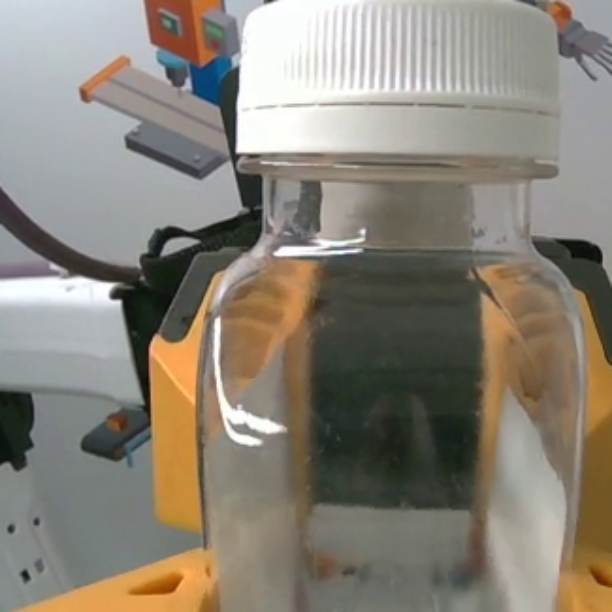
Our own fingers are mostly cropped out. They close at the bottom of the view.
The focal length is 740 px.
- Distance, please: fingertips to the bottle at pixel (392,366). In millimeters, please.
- The gap is 35 millimeters.
